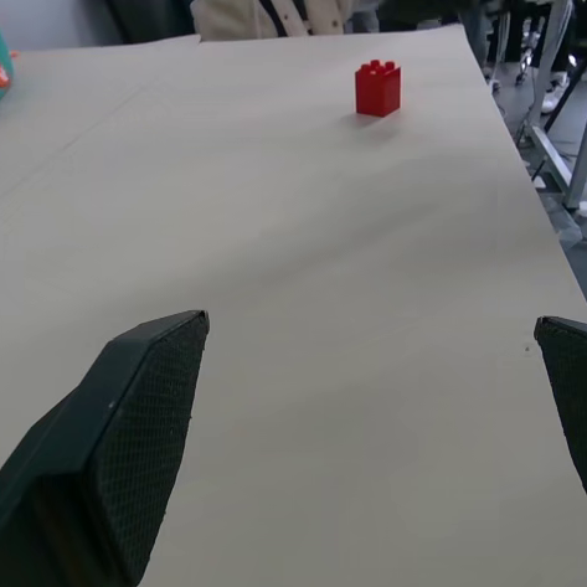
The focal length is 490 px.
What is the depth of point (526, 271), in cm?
25.8
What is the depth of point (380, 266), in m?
0.272
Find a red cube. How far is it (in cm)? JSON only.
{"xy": [379, 81], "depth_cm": 43.5}
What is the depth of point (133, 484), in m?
0.066
